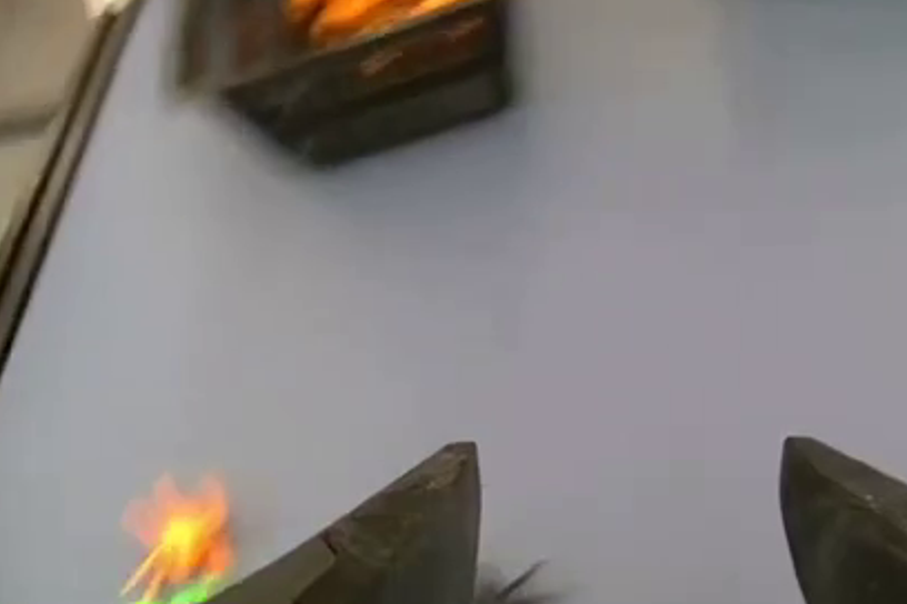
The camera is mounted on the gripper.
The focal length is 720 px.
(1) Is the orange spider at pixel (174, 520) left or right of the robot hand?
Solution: Left, that's it.
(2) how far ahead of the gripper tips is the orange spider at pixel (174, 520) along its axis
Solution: 7.5 cm or so.
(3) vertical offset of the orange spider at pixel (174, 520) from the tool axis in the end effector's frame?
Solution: It's 5.7 cm down.
